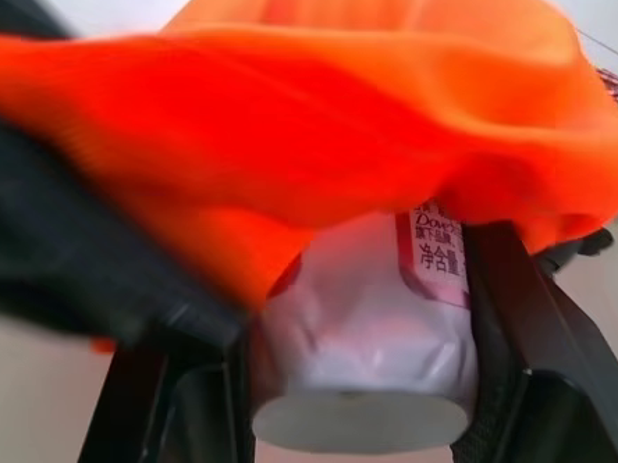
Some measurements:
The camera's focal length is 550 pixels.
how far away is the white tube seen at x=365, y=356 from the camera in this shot About 6.0 centimeters.
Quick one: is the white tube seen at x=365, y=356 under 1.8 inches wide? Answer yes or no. Yes.
